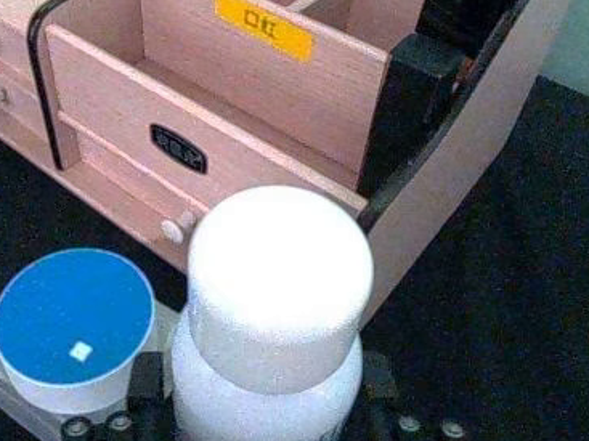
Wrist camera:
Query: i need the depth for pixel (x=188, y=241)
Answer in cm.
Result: About 28.3 centimetres.
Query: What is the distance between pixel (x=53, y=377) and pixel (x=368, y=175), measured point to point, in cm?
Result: About 13.1 centimetres.
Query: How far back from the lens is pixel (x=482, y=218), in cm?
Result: About 33.0 centimetres.
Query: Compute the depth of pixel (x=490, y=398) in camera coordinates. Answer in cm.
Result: About 26.5 centimetres.
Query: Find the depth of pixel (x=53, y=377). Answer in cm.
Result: About 19.1 centimetres.
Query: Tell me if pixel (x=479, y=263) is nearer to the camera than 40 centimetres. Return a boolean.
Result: True
